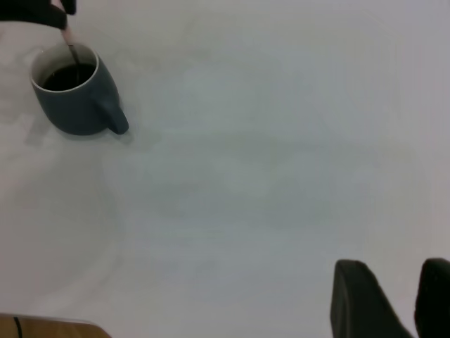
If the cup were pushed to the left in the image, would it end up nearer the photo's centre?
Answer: no
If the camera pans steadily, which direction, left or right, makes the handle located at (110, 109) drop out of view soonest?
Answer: right
